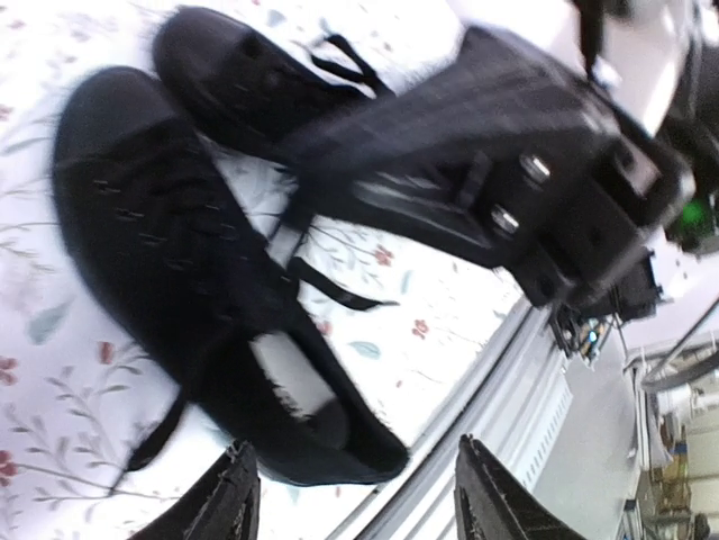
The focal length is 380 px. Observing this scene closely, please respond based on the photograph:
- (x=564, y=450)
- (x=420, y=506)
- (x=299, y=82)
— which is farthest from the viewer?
(x=564, y=450)

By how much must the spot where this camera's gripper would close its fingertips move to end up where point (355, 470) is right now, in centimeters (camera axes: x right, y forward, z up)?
(-0.1, 5.2, -3.4)

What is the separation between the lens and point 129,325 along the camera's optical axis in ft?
0.48

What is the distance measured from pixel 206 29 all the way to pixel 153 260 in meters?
0.14

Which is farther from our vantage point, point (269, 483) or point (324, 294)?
point (324, 294)

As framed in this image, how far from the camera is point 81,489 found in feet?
0.41

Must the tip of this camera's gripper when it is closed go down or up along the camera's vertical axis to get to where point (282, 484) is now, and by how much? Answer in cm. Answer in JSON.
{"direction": "down", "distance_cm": 7.1}

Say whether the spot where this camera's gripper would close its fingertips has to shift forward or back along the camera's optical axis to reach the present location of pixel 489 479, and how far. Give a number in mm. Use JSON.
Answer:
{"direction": "back", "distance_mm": 23}

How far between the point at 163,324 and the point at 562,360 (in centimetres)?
46.2

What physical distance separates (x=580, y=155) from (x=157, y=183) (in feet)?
0.52

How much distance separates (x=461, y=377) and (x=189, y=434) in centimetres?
22.2

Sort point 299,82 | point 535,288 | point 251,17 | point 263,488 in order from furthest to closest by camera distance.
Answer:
point 251,17
point 299,82
point 263,488
point 535,288

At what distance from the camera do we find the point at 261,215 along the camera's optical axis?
0.766 feet

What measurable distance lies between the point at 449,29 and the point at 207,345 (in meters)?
0.61

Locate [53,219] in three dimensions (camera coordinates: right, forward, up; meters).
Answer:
(-0.154, 0.153, 0.023)

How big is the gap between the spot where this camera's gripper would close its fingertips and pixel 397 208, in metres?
0.07

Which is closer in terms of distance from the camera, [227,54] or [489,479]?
[489,479]

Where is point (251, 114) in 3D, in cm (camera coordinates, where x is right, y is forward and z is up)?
(-6.1, 20.7, 8.8)

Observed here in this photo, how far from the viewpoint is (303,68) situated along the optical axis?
0.24 m

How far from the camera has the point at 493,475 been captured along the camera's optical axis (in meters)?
0.07

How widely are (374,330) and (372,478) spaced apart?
0.12 meters

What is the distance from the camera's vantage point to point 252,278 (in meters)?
0.16

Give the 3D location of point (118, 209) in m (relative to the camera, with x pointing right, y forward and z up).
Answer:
(-0.103, 0.144, 0.024)

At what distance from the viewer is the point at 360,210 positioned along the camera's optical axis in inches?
3.96

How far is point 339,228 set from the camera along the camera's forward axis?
0.886ft

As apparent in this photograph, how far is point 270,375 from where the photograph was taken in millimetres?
150

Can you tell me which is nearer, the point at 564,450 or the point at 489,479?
the point at 489,479
